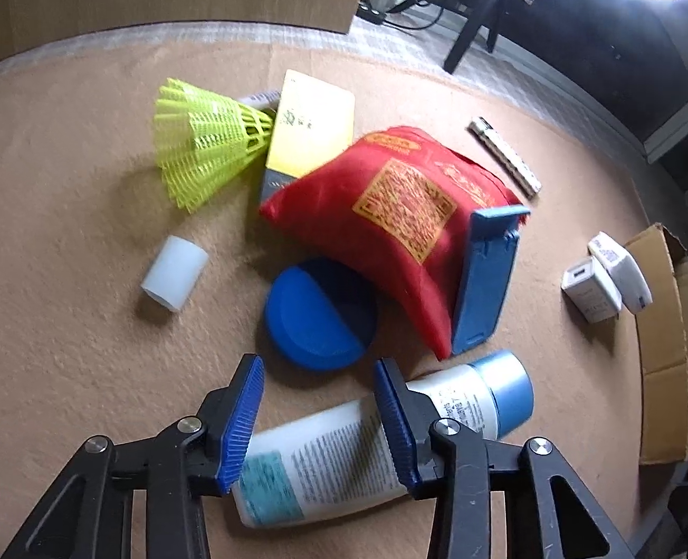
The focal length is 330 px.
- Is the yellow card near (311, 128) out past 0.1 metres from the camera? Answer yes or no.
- Yes.
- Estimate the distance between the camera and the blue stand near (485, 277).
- Maybe 0.141 metres.
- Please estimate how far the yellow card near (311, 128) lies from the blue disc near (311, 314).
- Close to 0.098 metres.
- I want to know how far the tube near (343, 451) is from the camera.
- It's roughly 0.103 metres from the lens.
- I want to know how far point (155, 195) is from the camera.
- Depth: 0.142 metres.
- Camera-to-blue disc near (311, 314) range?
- 0.132 metres, roughly.
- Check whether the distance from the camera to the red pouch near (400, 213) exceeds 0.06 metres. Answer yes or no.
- Yes.
